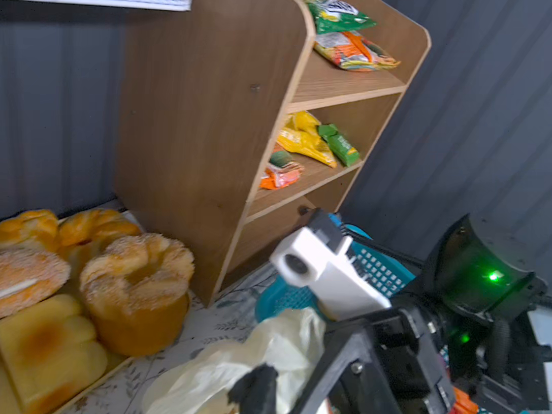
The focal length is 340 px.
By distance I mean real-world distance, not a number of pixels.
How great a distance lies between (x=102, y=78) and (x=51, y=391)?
33.9 cm

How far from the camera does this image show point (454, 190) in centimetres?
63.2

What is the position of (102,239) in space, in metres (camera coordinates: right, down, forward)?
(-0.227, 0.039, 0.489)

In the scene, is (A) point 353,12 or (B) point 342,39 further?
(A) point 353,12

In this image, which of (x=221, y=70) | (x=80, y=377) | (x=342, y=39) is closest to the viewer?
(x=221, y=70)

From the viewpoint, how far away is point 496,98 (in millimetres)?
535

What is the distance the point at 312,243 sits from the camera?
24.1cm

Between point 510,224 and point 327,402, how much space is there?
559 mm

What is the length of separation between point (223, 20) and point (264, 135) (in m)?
0.112

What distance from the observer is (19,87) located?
15.88 inches

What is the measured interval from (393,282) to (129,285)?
1.293 feet

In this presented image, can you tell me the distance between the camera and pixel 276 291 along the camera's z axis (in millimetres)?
448

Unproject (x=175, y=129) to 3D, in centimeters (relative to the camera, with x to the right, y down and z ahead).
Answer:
(-12.3, -9.2, 44.2)

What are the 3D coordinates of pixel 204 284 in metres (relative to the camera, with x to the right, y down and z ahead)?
(-0.098, 0.102, 0.507)

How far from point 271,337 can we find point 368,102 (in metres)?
0.462

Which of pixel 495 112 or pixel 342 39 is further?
pixel 495 112

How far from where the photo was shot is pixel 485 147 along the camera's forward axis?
0.571m

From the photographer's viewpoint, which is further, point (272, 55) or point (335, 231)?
point (272, 55)

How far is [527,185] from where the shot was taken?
55.2 centimetres

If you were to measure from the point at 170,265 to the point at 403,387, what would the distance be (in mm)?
306

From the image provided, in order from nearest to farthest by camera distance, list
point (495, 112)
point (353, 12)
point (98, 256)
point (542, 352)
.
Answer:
1. point (542, 352)
2. point (98, 256)
3. point (353, 12)
4. point (495, 112)

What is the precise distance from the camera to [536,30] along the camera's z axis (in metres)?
0.471

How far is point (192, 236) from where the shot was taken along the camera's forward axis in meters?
0.489
